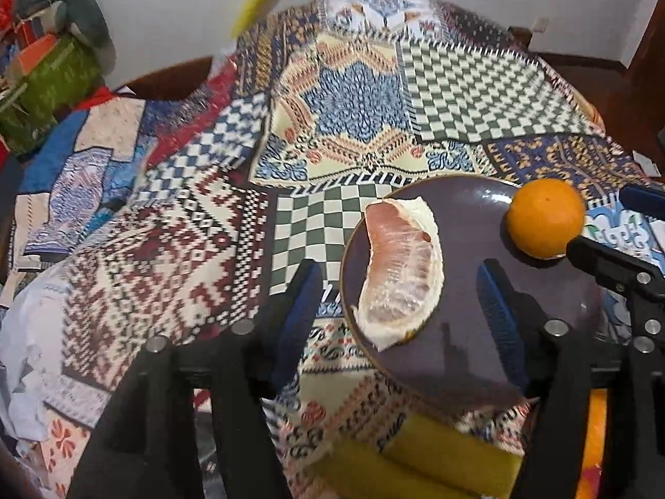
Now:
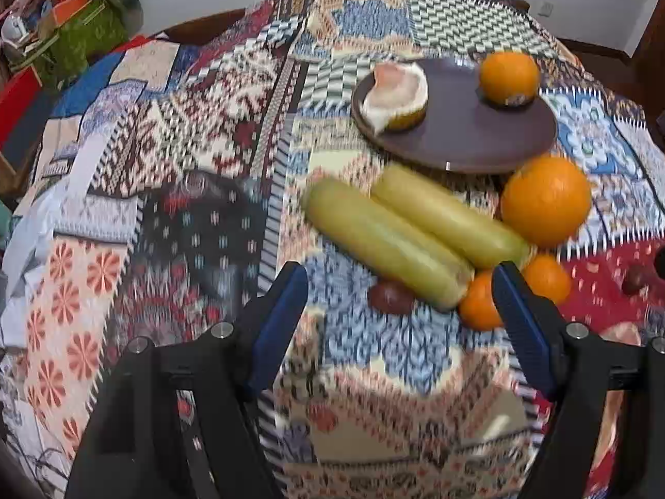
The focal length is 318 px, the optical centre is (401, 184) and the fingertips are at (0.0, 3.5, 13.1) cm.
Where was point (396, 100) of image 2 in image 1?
[403, 304]
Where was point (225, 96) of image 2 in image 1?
[176, 280]
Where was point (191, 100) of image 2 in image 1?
[139, 275]
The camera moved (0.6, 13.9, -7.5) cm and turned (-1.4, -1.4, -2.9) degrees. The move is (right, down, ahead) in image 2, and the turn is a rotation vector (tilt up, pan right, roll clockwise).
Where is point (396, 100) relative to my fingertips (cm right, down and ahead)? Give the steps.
In image 1: (403, 304)
Lens distortion: small
Corrected for the turn = (403, 304) rotated by (1.4, 1.4, 2.9) degrees = (405, 295)
Disparity in y = 295 − 100 = 195 px
Pixels from centre = 295 − 184 = 111 px
Depth = (focal length × move down − pixels from centre × move ahead) ÷ disparity = (318 × 13.9 − 111 × (-7.5)) ÷ 195 = (4420.2 − (-832.5)) ÷ 195 = 5252.7 ÷ 195 = 26.9 cm
Right of the camera ≈ -0.4 cm
Down from the camera ≈ -7.3 cm
From the fingertips = (right, down, depth) − fingertips = (-0.4, -7.3, 26.9) − (0.0, 3.5, 13.1) = (-0.4, -10.8, 13.8) cm
Would closing now pinch that exact spot? no
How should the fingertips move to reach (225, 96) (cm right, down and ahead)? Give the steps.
In image 1: (176, 280)
Lens distortion: too large to triangulate
Estimated depth ≈ 26.0 cm
Right of the camera ≈ -16.7 cm
Down from the camera ≈ -8.4 cm
From the fingertips = (right, down, depth) − fingertips = (-16.7, -8.4, 26.0) − (0.0, 3.5, 13.1) = (-16.7, -11.9, 12.9) cm
Would closing now pinch that exact spot? no
